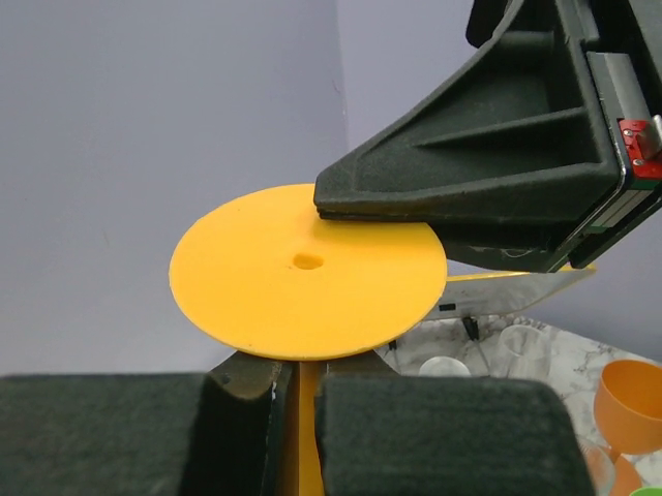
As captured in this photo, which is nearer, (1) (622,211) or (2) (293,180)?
(1) (622,211)

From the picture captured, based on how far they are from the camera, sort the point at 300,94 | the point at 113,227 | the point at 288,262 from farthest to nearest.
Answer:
the point at 300,94, the point at 113,227, the point at 288,262

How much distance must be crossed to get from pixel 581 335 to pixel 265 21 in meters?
0.797

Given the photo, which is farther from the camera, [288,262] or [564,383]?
[564,383]

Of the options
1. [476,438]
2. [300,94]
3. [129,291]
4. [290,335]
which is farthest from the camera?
[300,94]

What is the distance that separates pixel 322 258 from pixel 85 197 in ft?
1.585

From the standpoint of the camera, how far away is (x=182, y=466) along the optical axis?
0.100 feet

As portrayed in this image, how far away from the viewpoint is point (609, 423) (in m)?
0.453

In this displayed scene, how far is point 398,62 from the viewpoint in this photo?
727mm

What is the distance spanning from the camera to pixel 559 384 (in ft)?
2.112

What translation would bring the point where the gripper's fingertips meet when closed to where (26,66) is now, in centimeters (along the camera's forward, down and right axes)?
(25.4, -20.6, -30.3)

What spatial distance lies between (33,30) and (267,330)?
485 mm

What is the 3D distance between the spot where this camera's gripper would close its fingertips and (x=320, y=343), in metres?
0.064

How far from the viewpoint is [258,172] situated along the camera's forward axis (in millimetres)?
701

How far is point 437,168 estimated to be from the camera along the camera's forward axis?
12.6 cm

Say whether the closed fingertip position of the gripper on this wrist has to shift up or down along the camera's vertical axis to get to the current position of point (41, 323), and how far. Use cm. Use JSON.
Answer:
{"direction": "down", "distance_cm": 6.7}

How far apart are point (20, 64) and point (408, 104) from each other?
58.4cm

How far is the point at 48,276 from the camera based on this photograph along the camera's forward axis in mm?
477

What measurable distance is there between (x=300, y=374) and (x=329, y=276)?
30mm

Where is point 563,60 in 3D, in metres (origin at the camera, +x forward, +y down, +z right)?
(0.126, -0.061, 0.072)

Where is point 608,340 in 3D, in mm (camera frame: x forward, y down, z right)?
(748, 163, 512)

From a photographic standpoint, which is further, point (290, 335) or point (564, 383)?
point (564, 383)

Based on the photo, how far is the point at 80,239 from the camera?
1.620 ft

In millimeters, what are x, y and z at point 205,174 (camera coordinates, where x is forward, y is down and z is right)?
(615, -120, -196)

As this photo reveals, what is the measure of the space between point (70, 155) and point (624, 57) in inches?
20.40

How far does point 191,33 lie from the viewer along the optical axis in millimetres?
534

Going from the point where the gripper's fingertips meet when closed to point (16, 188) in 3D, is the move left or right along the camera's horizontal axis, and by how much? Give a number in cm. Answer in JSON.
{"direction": "left", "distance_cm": 33.2}
